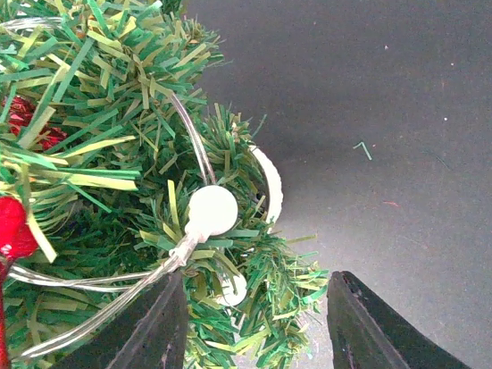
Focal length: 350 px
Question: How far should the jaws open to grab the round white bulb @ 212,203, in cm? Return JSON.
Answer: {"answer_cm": 1.5}

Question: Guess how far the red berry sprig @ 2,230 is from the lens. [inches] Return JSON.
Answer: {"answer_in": 2.5}

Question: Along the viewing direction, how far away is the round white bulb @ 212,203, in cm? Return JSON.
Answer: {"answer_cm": 10.6}

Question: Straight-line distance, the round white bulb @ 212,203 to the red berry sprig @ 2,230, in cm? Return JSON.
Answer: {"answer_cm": 5.5}

